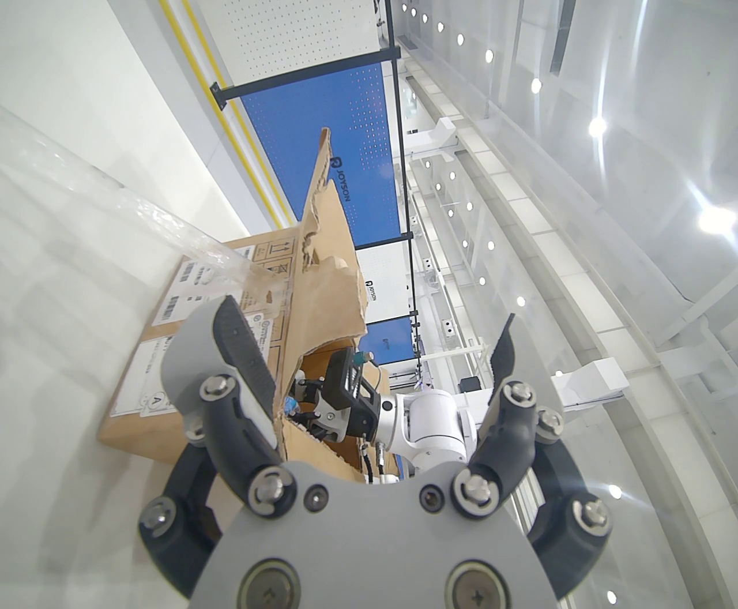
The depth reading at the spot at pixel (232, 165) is 1.76 m.
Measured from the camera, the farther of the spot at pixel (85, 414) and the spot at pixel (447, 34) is the spot at pixel (447, 34).
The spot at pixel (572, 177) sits 5.27 m from the camera.
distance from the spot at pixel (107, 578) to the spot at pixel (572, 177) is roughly 7.08 m
